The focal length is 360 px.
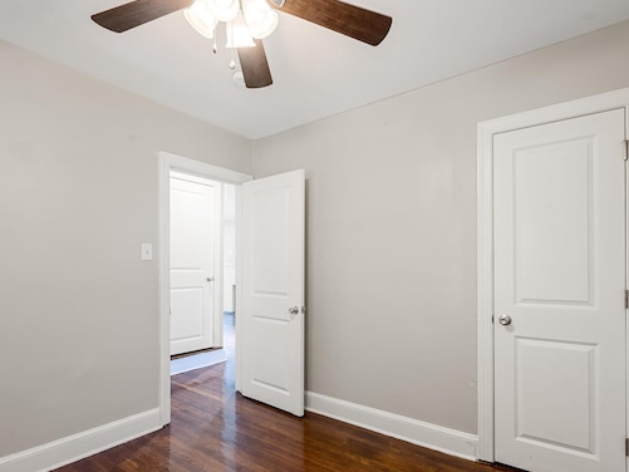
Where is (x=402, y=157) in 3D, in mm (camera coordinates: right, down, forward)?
(639, -564, 2697)

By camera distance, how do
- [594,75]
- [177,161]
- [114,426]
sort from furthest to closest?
[177,161] → [114,426] → [594,75]

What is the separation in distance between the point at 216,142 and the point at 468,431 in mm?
2977

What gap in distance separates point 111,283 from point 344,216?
1.79m

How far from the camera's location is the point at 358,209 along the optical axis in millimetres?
2904

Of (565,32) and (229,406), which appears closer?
(565,32)

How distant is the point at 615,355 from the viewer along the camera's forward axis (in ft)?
6.21

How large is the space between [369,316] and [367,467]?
1.02 metres

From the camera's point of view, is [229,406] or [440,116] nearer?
[440,116]

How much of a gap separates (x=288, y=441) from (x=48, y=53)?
2921 millimetres

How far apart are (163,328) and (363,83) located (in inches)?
91.0

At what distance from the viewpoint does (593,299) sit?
77.6 inches

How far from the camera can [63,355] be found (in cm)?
225

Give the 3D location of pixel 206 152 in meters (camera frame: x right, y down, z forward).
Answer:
(-0.93, -0.71, 3.20)

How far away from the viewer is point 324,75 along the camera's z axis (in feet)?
8.16

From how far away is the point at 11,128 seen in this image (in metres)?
2.14

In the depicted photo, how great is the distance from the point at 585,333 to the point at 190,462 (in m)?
2.44

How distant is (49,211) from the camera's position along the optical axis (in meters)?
2.25

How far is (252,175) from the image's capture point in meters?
3.64

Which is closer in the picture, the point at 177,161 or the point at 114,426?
the point at 114,426

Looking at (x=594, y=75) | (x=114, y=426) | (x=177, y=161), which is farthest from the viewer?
(x=177, y=161)

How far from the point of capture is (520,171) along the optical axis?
222 centimetres

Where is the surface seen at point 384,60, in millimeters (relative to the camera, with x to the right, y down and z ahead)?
(432, -1071, 2317)
